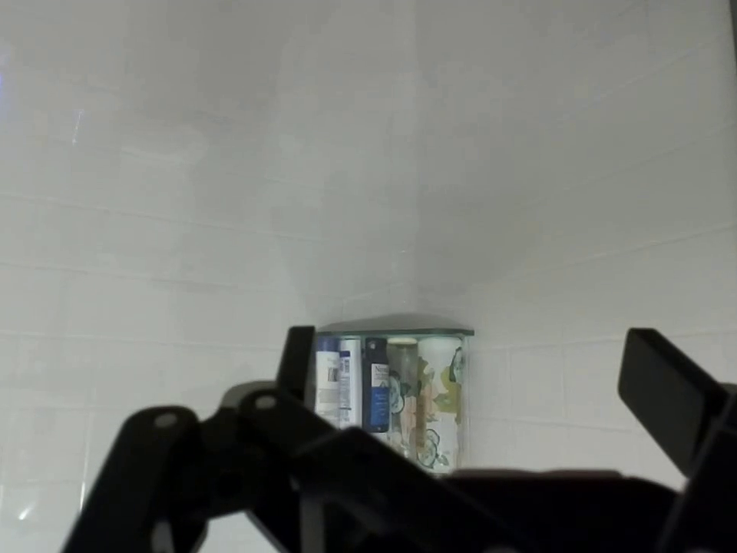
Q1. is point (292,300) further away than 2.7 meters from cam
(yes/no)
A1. No

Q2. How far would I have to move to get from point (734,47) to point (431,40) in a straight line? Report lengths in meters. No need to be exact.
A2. Roughly 0.56 meters in a straight line.

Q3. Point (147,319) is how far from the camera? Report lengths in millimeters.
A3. Approximately 1012 millimeters.

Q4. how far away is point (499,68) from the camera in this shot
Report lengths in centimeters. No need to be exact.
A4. That's 102 centimeters.

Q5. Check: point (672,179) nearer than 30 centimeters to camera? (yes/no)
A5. No

